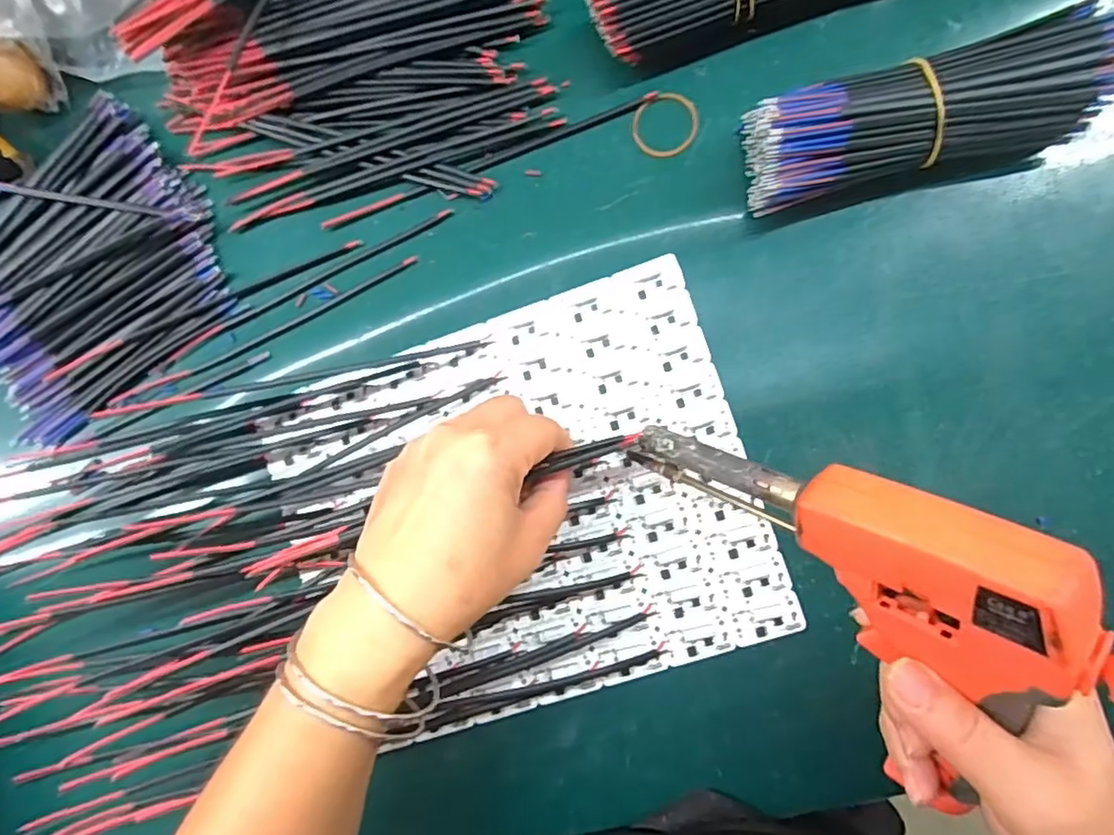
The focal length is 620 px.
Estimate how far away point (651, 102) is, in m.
0.321
